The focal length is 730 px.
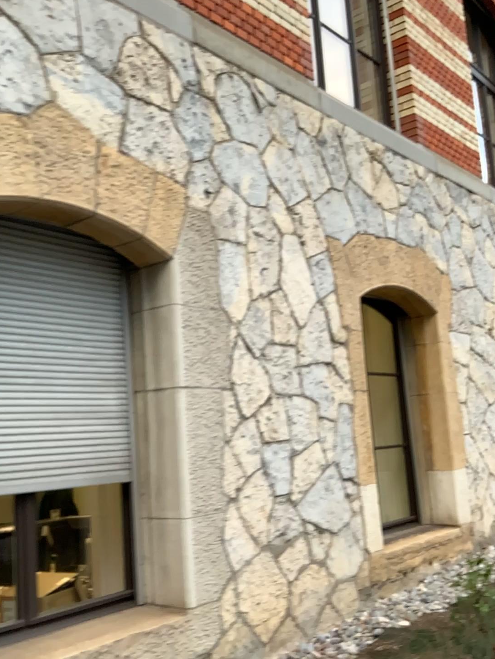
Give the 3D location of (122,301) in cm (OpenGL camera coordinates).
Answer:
(-69, 15, -405)

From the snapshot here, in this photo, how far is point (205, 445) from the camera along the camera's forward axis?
385cm

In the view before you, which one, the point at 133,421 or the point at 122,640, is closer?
the point at 122,640

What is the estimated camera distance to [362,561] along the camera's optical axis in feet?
16.2

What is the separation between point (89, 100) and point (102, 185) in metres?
0.42

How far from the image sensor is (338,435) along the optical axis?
4.88m

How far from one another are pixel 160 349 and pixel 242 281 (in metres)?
0.70

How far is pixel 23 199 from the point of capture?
10.6 ft

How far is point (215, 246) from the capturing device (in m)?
4.21

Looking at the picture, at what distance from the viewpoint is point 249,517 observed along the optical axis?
407cm

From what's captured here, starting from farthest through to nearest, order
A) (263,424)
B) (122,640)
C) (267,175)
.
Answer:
(267,175), (263,424), (122,640)

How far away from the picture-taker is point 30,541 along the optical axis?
135 inches

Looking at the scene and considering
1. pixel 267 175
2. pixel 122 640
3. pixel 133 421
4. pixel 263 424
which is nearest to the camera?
pixel 122 640

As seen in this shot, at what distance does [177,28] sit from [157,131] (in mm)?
683

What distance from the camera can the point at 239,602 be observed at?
3902 mm

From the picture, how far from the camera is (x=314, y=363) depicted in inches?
187

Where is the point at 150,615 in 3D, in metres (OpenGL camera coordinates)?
(-0.47, -1.39, -3.54)

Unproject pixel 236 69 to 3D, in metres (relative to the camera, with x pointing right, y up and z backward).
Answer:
(-0.07, 1.63, -4.61)

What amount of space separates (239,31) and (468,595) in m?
3.62

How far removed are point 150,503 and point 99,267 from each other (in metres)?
1.30

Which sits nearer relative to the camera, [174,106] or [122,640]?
[122,640]

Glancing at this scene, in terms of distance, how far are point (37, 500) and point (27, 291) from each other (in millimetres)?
1012
